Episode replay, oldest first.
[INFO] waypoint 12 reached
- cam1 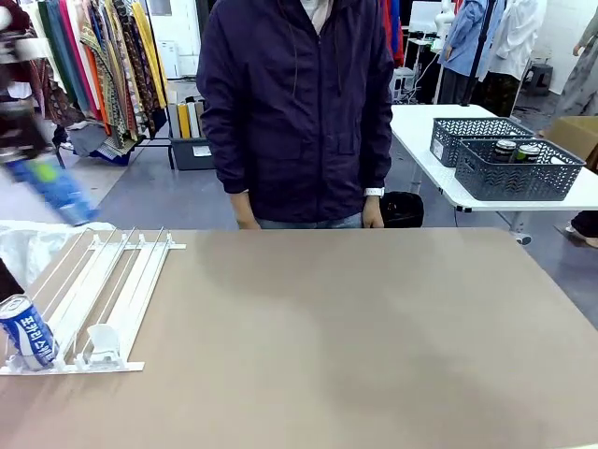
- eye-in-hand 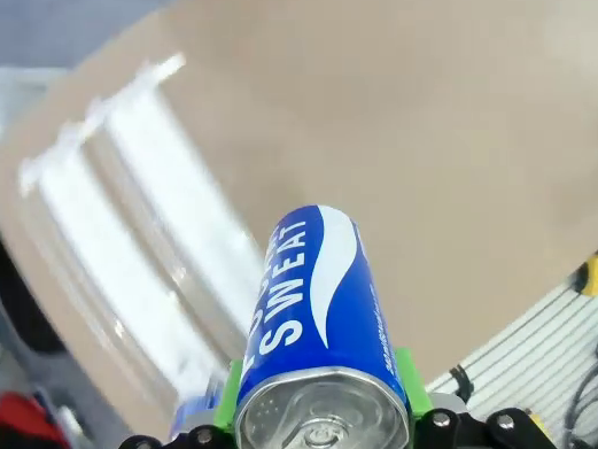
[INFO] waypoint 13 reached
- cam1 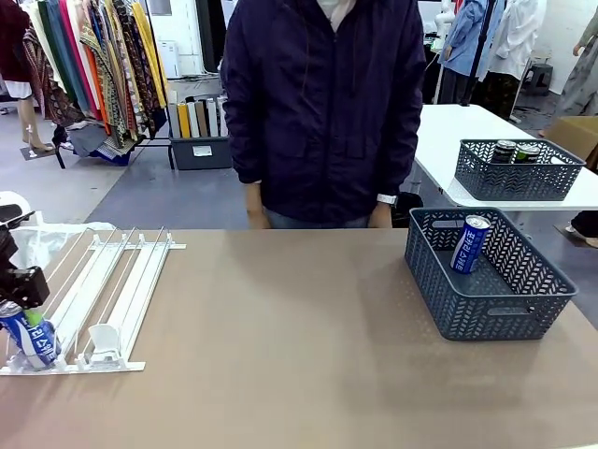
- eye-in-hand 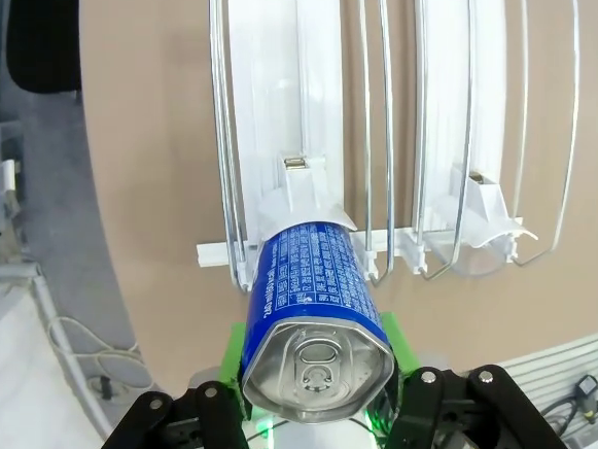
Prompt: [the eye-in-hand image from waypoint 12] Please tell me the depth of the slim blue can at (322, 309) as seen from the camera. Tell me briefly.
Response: Roughly 0.127 metres from the viewpoint.

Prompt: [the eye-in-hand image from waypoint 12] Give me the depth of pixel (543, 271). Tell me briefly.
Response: I'd estimate 0.514 metres.

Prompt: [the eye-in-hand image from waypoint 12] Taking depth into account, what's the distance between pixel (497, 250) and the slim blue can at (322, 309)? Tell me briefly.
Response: roughly 0.457 metres

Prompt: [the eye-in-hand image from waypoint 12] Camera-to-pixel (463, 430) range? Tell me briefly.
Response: Roughly 0.094 metres.

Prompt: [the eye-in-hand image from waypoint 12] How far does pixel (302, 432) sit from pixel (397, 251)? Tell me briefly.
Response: ~0.405 metres

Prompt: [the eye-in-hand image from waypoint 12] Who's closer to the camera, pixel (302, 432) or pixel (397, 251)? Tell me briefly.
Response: Pixel (302, 432) is closest.

